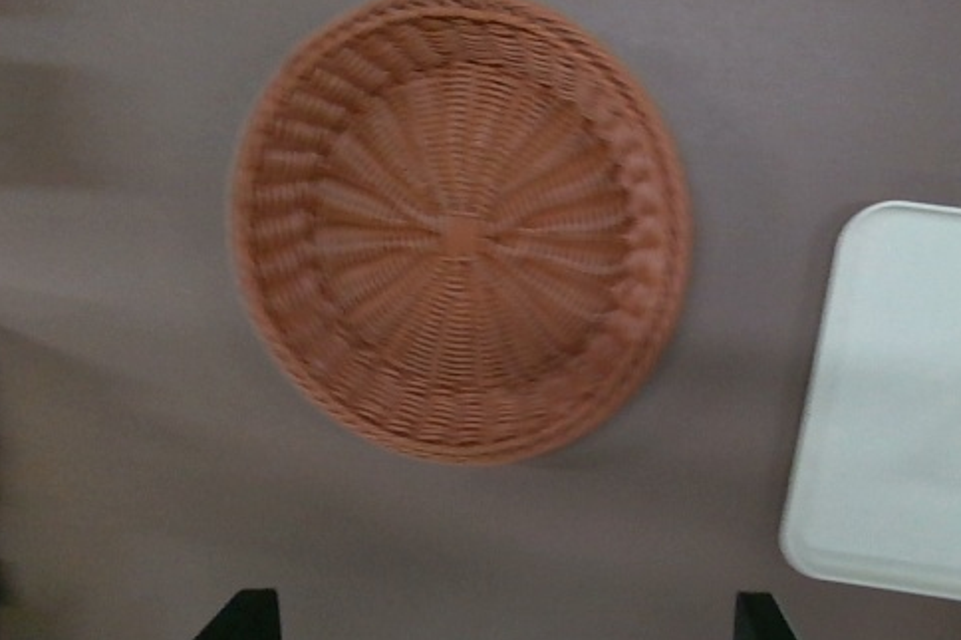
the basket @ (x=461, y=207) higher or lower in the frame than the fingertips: Higher
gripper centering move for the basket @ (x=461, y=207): Left by 5.9cm, then up by 8.9cm
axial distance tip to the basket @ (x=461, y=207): 37.2cm
